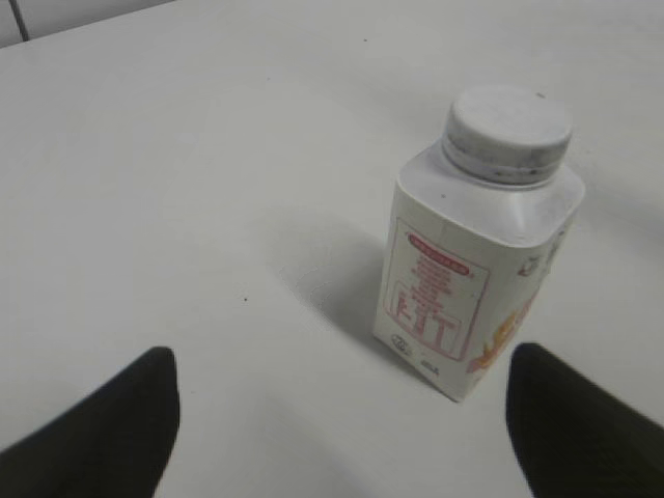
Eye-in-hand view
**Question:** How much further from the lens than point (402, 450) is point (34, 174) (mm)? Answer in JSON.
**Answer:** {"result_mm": 110}

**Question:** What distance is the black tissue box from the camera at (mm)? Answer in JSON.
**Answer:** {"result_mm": null}

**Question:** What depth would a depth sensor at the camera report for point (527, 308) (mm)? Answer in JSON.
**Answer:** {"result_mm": 202}

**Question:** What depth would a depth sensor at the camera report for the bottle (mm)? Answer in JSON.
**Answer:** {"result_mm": 181}

